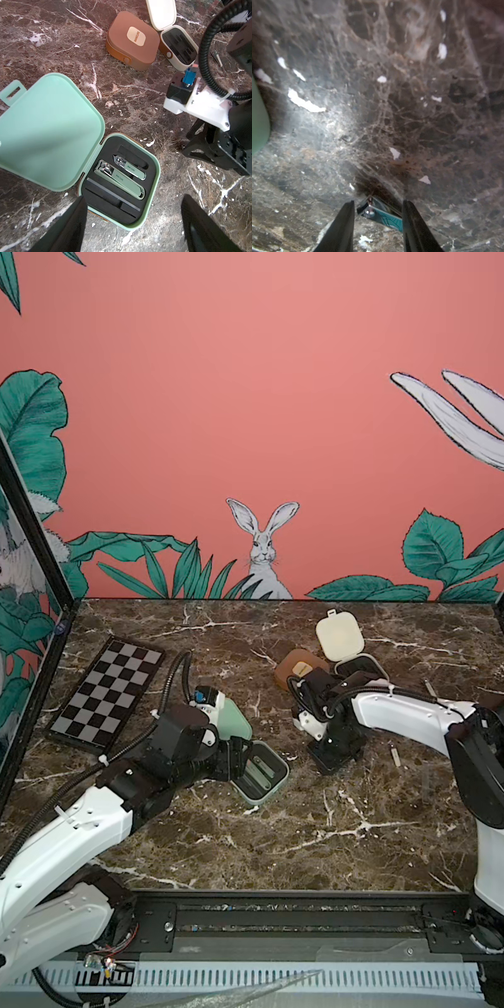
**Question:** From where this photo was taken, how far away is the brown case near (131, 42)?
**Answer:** roughly 28.8 cm

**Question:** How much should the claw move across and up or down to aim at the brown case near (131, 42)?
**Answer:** left by 0.3 cm, up by 9.5 cm

